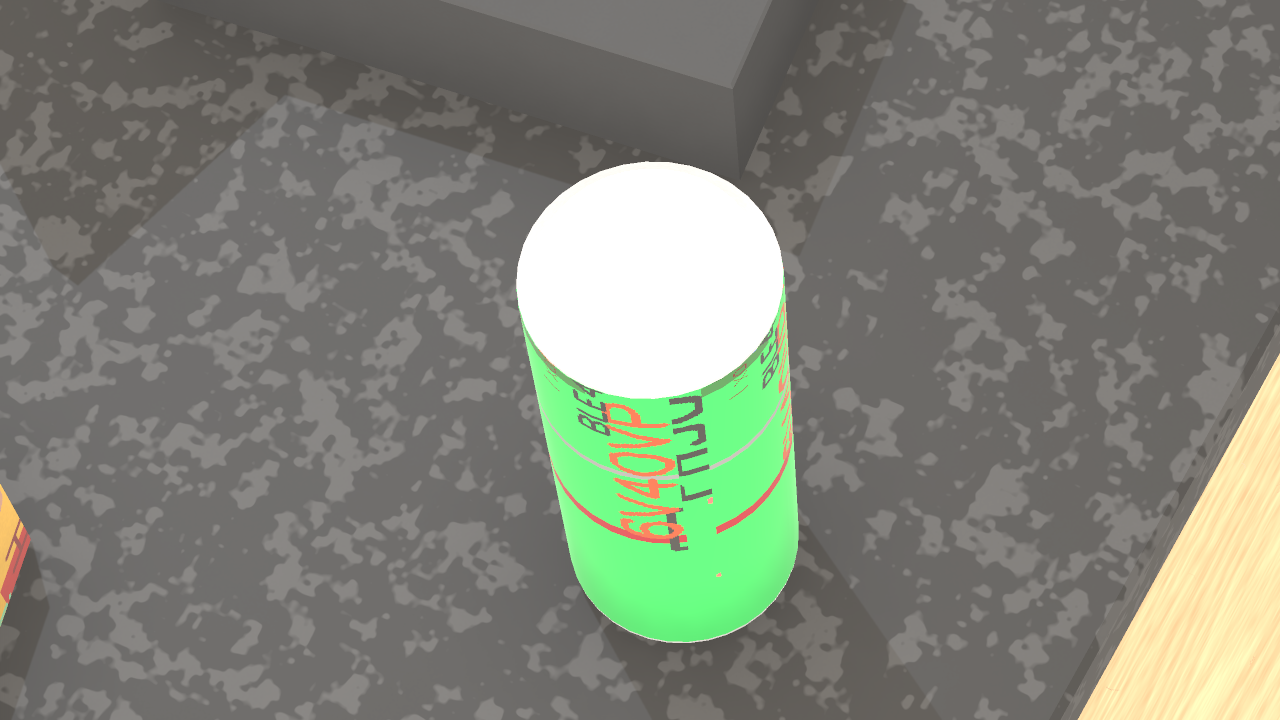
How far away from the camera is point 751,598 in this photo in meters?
0.752

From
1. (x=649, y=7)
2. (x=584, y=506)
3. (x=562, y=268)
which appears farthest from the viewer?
(x=649, y=7)

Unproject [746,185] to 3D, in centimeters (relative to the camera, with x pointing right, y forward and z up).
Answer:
(2.6, 82.0, 4.3)

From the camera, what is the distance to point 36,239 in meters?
0.826

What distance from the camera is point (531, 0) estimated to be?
796mm

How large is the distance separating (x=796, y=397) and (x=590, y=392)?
0.146 m

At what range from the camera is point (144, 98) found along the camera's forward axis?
0.843 m

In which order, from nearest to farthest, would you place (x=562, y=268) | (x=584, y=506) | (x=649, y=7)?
(x=562, y=268), (x=584, y=506), (x=649, y=7)

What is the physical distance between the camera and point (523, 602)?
2.537 feet

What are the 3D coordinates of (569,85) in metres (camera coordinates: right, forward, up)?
(-0.017, 0.811, 0.067)

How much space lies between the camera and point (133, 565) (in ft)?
2.573

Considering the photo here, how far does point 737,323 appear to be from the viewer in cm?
65.1

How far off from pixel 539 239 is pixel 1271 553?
948 mm

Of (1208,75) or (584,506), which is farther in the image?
(1208,75)

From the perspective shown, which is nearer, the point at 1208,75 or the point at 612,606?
the point at 612,606

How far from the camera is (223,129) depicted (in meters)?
0.837

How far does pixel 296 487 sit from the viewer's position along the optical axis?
791mm

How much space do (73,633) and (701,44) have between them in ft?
0.660

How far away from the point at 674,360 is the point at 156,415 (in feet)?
0.646

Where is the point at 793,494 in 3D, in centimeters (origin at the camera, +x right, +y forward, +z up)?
(3.4, 74.1, -3.0)

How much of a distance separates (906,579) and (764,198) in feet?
0.351

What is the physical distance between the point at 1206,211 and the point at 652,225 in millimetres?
199

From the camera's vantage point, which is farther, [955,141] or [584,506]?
[955,141]
